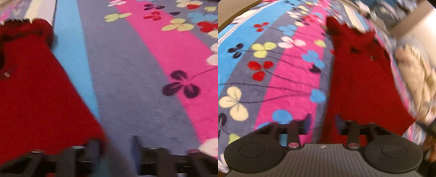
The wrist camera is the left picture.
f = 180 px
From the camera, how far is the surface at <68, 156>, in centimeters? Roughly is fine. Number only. 8
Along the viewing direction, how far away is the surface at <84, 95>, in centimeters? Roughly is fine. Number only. 32
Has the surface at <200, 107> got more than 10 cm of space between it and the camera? Yes
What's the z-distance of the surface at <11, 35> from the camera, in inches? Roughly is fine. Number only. 20
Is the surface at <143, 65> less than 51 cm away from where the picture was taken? Yes
